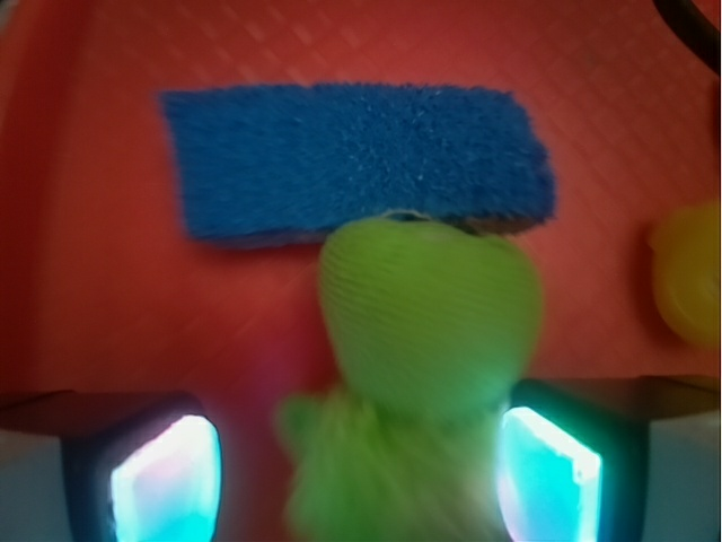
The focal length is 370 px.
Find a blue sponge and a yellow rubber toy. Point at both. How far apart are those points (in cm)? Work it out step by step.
Blue sponge: at (355, 159), depth: about 6.8 cm
Yellow rubber toy: at (687, 271), depth: about 7.3 cm
Gap across the image: about 7.4 cm
Depth gap = 7.3 - 6.8 = 0.5 cm
Distance = sqrt(gap across the image^2 + depth gap^2) = sqrt(7.4^2 + 0.5^2) = 7.4 cm
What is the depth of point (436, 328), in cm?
5.2
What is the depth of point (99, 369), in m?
0.08
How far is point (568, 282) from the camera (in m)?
0.09
